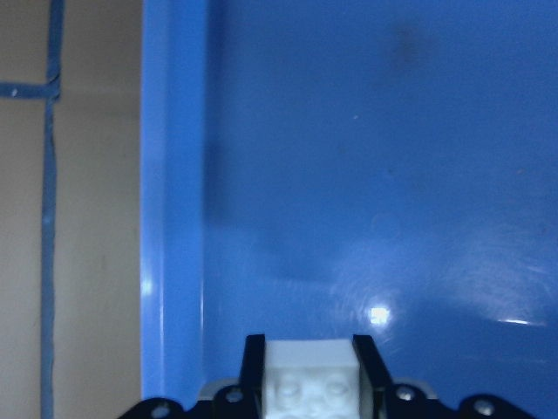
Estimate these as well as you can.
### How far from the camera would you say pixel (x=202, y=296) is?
24.7 cm

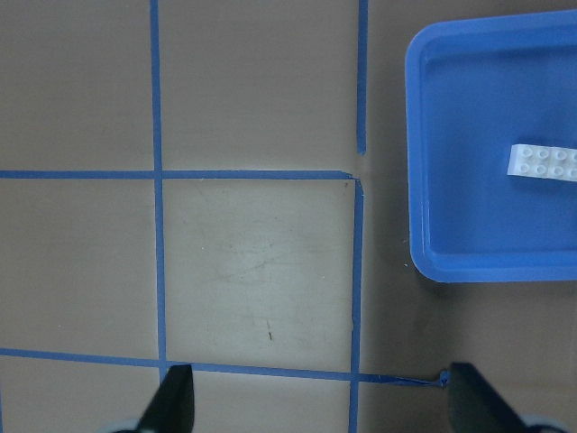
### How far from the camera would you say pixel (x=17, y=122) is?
52.5 cm

